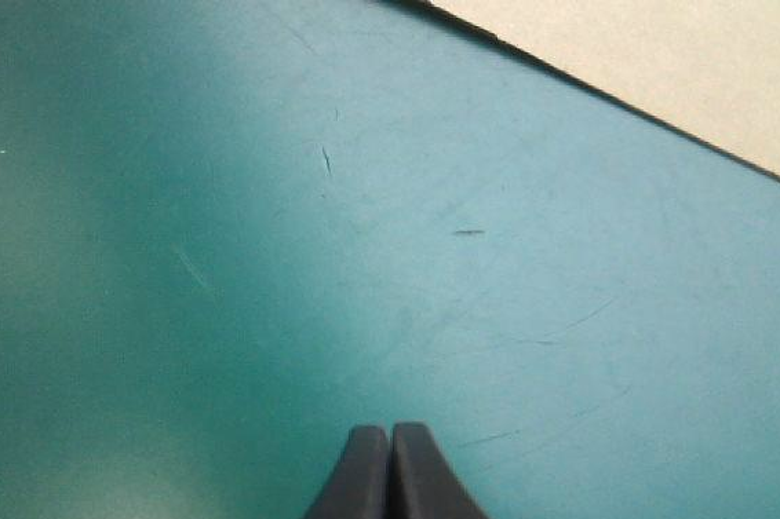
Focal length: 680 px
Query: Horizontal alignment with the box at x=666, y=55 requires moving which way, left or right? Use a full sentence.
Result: To reach the box at x=666, y=55, the hand has to go right.
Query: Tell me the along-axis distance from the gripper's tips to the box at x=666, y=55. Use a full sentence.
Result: Looking down the gripper's axis, the fingertips are behind the box at x=666, y=55 by 13.6 cm.
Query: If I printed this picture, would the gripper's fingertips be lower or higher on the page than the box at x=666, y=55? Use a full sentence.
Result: The gripper's fingertips are lower in the picture.
